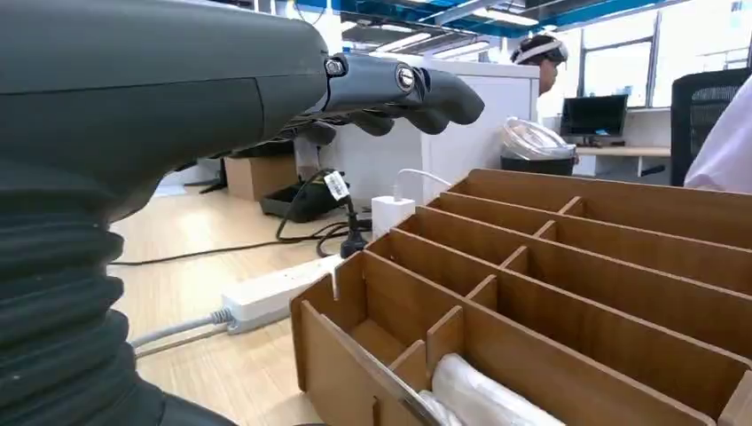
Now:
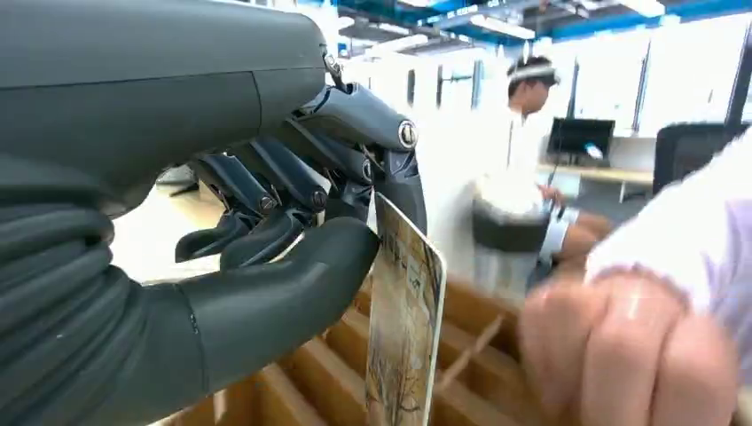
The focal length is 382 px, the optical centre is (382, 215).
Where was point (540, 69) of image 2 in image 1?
[545, 45]
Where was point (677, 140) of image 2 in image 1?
[692, 93]
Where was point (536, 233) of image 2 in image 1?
[564, 168]
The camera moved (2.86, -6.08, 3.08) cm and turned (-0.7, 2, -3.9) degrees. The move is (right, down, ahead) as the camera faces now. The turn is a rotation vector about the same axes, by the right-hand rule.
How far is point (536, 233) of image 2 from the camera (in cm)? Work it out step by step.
Same point in image 1: (564, 168)
Lens distortion: small
Corrected for the turn = (564, 168) rotated by (0.7, -2, 3.9) degrees = (551, 176)
Parallax in y = 176 - 233 = -57 px
Pixels from centre = 176 - 215 = -39 px
Depth = (focal length * move down - pixels from centre * move ahead) / parallax = (382 * (-6.08) - (-39) * 3.08) / (-57) = (-2322.56 - (-120.12)) / (-57) = -2202.44 / (-57) = 38.6 cm
